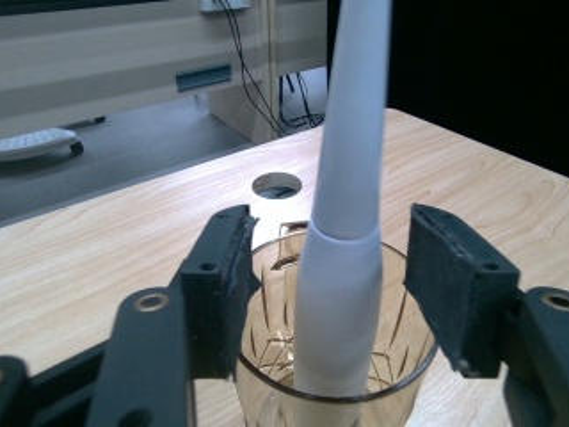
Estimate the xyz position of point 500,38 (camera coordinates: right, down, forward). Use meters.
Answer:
(0.588, -0.477, 1.034)

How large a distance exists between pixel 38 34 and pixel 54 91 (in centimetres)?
15.1

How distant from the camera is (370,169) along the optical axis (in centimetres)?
7.8

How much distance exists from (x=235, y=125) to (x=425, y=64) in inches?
34.43

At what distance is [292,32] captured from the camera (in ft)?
4.744

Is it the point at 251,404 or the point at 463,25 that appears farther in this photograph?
the point at 463,25

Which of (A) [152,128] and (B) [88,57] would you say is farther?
(A) [152,128]

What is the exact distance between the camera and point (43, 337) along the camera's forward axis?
0.803ft

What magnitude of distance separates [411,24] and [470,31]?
21.0 centimetres

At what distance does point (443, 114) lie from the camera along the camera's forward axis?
4.202 feet

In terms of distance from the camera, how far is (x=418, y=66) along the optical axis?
50.64 inches

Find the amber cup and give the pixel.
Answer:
(376, 410)

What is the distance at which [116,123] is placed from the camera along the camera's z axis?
1866mm

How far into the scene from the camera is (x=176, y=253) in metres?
0.306

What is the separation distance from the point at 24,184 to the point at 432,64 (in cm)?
151.7

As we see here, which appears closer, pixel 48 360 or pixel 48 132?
pixel 48 360

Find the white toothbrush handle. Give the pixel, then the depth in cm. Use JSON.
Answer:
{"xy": [345, 258], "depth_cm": 8.5}

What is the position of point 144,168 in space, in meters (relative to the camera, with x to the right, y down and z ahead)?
(-0.550, -0.179, 1.528)

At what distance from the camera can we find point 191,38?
4.119 feet
